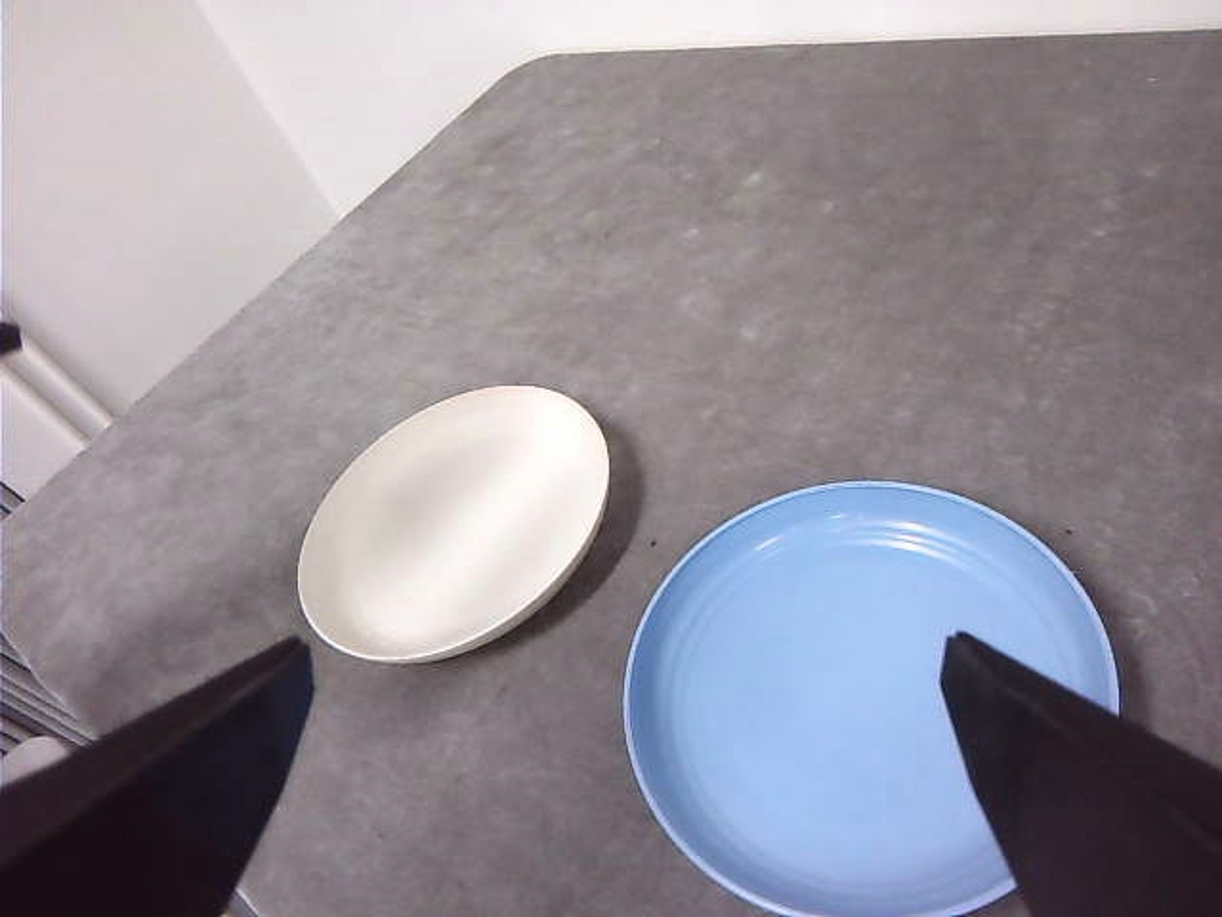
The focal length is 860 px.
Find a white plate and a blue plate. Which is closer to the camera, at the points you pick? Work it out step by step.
White plate: pixel (455, 520), depth ≈ 53.8 cm
Blue plate: pixel (860, 688), depth ≈ 37.8 cm
Depths: 37.8 < 53.8
Closer: blue plate
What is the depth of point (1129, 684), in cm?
34.8
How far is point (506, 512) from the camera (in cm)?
52.1
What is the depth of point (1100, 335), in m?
0.463
